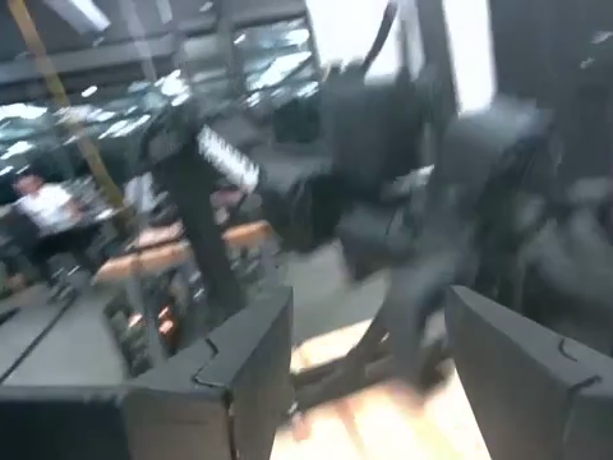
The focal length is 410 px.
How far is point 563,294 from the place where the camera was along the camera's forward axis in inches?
6.83

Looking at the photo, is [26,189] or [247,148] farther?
[26,189]

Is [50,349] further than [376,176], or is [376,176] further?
[50,349]

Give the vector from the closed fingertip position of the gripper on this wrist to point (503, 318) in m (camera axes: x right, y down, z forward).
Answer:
(0.023, -0.002, -0.027)

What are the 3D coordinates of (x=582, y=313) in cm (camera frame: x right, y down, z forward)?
(11.8, 3.6, 16.7)

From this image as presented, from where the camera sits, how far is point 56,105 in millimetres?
3855

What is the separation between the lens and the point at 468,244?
198 millimetres

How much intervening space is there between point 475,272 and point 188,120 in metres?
0.30

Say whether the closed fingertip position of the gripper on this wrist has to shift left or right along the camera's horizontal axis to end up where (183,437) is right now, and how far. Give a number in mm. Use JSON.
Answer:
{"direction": "left", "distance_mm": 31}

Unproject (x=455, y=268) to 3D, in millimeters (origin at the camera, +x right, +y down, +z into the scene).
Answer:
(69, 18, 187)

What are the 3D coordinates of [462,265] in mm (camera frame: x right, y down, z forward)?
(74, 17, 191)

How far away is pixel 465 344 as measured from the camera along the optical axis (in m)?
0.09

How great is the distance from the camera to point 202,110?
39.3 centimetres

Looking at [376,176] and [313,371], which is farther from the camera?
[313,371]

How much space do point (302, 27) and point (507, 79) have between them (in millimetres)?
2266

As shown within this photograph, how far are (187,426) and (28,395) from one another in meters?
0.02

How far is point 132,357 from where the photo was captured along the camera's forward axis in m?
2.46

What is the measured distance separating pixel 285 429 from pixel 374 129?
47.4 cm

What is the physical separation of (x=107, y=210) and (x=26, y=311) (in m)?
1.42

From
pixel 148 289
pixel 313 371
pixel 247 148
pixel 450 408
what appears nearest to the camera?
pixel 247 148

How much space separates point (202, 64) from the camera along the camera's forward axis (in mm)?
3790

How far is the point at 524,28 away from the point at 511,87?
1.039 feet

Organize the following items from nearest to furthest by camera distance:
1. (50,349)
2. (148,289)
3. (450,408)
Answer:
(450,408) < (148,289) < (50,349)

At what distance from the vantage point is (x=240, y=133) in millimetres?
349

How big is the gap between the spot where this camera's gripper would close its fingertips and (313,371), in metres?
0.57

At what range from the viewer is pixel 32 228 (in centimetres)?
386.5

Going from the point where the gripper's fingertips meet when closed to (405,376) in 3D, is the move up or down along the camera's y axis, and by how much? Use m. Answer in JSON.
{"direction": "down", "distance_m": 0.040}
